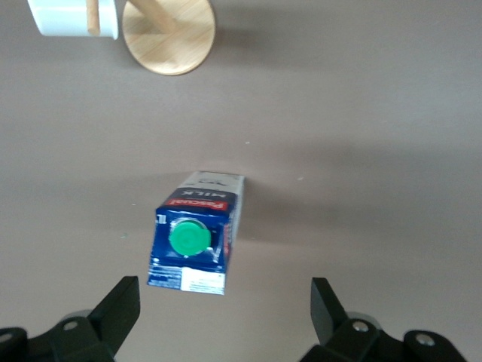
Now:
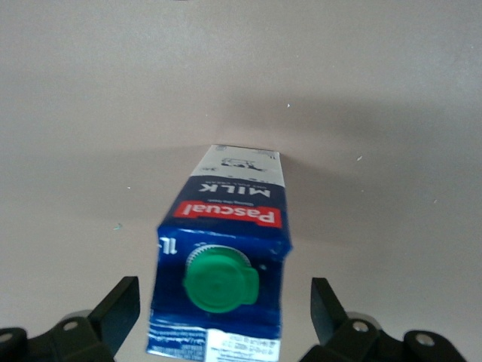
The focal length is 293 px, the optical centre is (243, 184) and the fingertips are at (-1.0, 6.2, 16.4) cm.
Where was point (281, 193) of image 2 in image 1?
[232, 196]
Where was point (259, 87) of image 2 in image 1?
[227, 131]
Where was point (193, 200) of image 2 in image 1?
[177, 198]
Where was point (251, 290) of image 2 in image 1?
[206, 243]
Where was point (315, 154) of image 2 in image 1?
[269, 176]
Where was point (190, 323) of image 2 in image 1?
[172, 264]
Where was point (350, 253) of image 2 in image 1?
[299, 250]
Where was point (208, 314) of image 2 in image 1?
[182, 259]
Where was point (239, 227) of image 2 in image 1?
[202, 210]
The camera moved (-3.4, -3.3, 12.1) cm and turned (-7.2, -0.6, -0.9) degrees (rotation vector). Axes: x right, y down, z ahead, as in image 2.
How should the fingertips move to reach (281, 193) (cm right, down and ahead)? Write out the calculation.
In image 1: (232, 196)
Lens distortion: small
Corrected for the turn = (232, 196) rotated by (7.2, 0.6, 0.9) degrees = (235, 159)
Shift in x = 235 - 281 = -46 px
Pixels from centre = 235 - 243 = -8 px
Depth = (focal length × move right - pixels from centre × move ahead) / shift = (293 × (-3.4) - (-8) × 12.1) / (-46) = (-996.2 - (-96.8)) / (-46) = -899.4 / (-46) = 19.6 cm
Right of the camera = (x - centre x) × depth / focal length = (281 - 243) × 19.6 / 293 = 2.5 cm
Down from the camera = (y - centre y) × depth / focal length = (193 - 184) × 19.6 / 293 = 0.6 cm
Offset = (right, down, depth) - fingertips = (2.5, 0.6, 19.6) - (-1.0, 6.2, 16.4) = (3.5, -5.6, 3.2) cm
If I closed now, would that point be between the fingertips? no
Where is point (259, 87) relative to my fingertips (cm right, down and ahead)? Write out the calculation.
In image 1: (227, 131)
Lens distortion: small
Corrected for the turn = (227, 131) rotated by (7.2, 0.6, 0.9) degrees = (231, 92)
Shift in x = 231 - 259 = -28 px
Pixels from centre = 231 - 243 = -12 px
Depth = (focal length × move right - pixels from centre × move ahead) / shift = (293 × (-3.4) - (-12) × 12.1) / (-28) = (-996.2 - (-145.2)) / (-28) = -851 / (-28) = 30.4 cm
Right of the camera = (x - centre x) × depth / focal length = (259 - 243) × 30.4 / 293 = 1.7 cm
Down from the camera = (y - centre y) × depth / focal length = (87 - 184) × 30.4 / 293 = -10.1 cm
Offset = (right, down, depth) - fingertips = (1.7, -10.1, 30.4) - (-1.0, 6.2, 16.4) = (2.7, -16.3, 14.0) cm
If I closed now, would that point be between the fingertips? no
